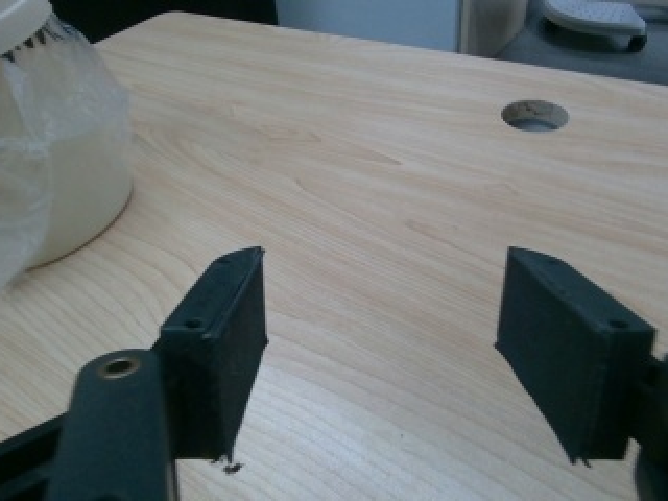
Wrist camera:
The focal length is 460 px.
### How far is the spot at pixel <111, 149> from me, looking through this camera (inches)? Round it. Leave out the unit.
12

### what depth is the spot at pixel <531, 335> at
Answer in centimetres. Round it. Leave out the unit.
9

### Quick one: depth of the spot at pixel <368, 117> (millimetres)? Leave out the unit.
378

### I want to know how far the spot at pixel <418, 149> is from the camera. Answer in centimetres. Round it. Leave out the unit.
34

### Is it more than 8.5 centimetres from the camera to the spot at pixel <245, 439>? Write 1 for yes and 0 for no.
1

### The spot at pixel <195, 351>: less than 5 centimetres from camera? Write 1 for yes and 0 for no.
0

